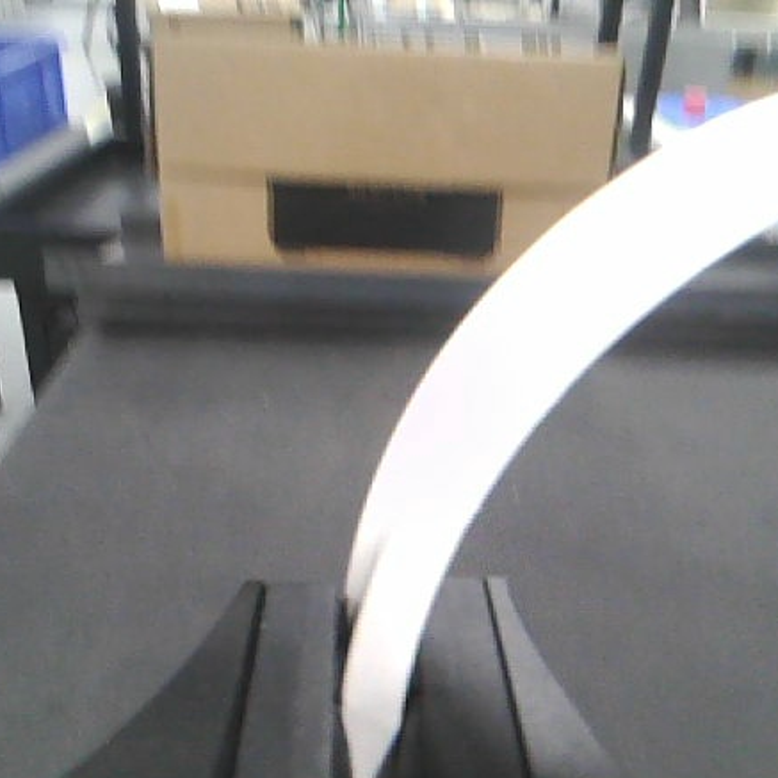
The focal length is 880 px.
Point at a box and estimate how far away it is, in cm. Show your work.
Location: (339, 155)
Edges: (157, 143), (609, 166)
Size in the image = √((609 - 157)² + (166 - 143)²) = 453 px
Actual size ≈ 45.3 cm
Distance = focal length × actual size / size in the image = 880 × 45.3 / 453 = 88.0 cm
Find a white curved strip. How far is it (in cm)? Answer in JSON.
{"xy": [730, 177], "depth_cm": 8.8}
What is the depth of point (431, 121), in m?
0.876
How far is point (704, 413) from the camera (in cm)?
84.1
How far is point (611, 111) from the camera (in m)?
0.870
